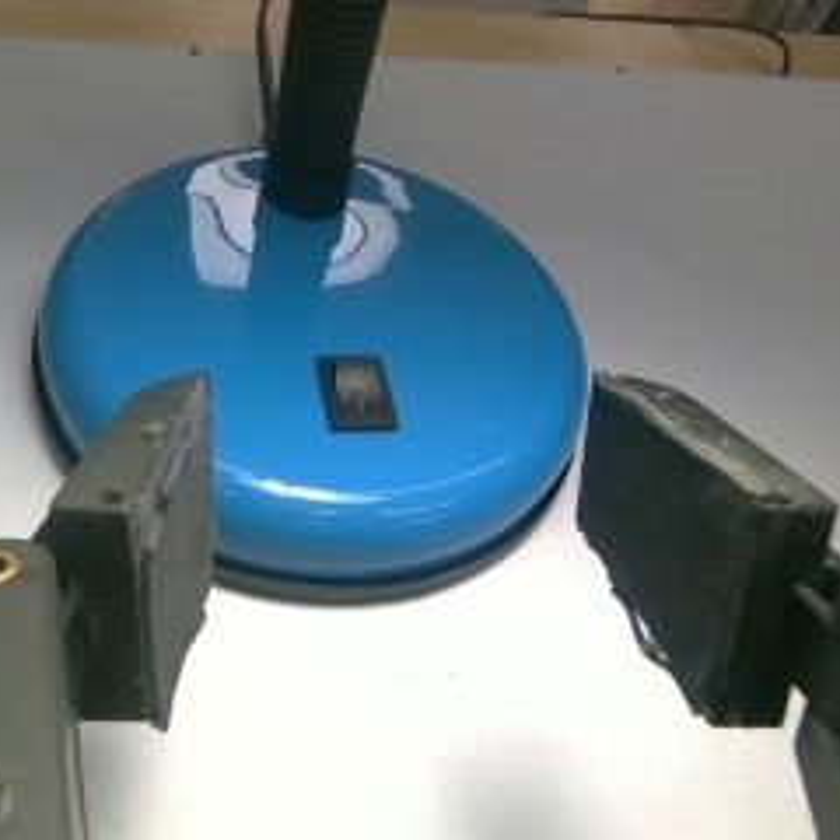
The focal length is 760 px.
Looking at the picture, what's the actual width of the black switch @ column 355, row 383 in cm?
Something like 1.5cm.
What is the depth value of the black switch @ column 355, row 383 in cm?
Approximately 17.2cm.
